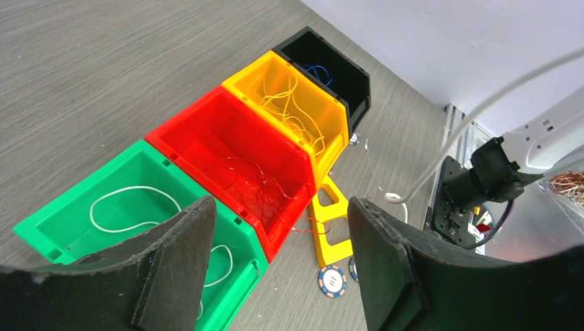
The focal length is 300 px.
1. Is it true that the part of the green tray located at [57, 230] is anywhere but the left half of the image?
no
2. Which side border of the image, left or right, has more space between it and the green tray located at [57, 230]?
right
